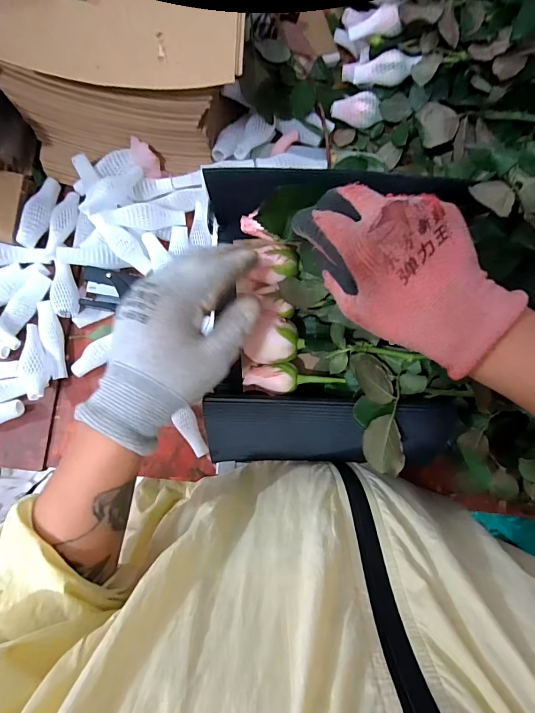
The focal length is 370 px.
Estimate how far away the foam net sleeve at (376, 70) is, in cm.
46.1
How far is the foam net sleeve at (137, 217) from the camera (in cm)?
43.4
